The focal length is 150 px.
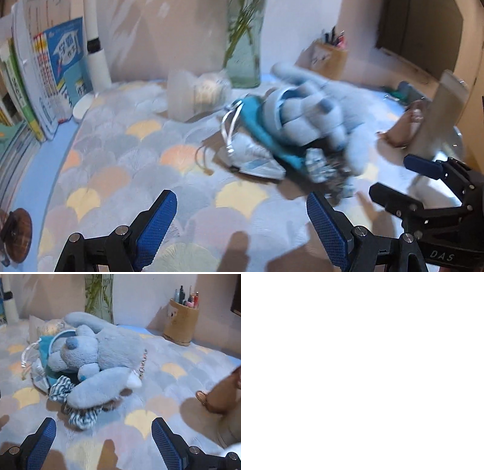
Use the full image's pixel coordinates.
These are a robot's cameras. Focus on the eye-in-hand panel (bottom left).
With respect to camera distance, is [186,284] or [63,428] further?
[186,284]

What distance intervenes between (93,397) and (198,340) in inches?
18.42

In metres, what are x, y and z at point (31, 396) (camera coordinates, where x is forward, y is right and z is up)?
(0.213, -0.147, -0.040)

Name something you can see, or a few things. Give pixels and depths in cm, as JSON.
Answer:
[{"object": "cloth", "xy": [140, 422], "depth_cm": 20.5}, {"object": "vase", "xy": [99, 288], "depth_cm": 35.5}]

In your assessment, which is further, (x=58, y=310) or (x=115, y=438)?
(x=58, y=310)

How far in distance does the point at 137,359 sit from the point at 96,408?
80mm

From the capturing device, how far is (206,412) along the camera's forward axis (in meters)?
0.23

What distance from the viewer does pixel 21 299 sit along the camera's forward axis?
42.5 centimetres

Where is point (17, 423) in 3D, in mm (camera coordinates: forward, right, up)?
(172, -151, -75)

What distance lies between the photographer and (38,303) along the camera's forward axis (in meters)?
0.44

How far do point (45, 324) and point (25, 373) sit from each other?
0.387 ft

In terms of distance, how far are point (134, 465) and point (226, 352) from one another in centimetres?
51.9

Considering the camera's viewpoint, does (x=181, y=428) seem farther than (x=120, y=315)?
No

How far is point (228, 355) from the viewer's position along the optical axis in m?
0.42

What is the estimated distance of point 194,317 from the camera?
352 millimetres

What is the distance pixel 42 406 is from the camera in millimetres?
203

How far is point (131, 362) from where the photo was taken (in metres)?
0.18

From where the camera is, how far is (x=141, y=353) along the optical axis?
0.18 m
